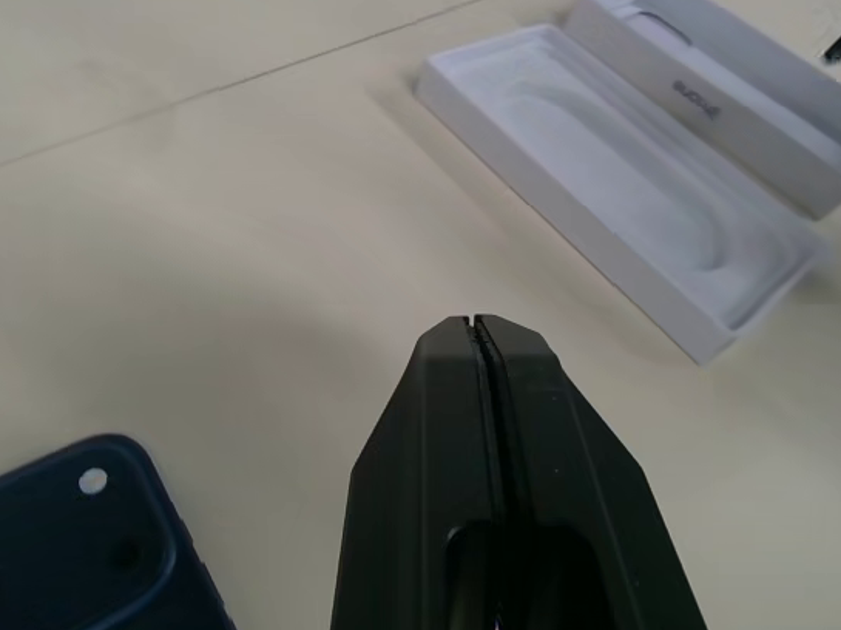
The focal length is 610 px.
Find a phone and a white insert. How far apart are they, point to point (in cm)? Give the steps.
Phone: pixel (105, 565), depth ~ 14.0 cm
White insert: pixel (702, 249), depth ~ 26.3 cm
Difference across the image ~ 21.3 cm
Depth difference = 26.3 - 14.0 = 12.3 cm
Total distance = sqrt(difference across the image**2 + depth difference**2) = sqrt(21.3**2 + 12.3**2) = 24.6 cm
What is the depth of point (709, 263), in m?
0.26
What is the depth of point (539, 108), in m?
0.30
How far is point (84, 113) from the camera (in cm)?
23.0
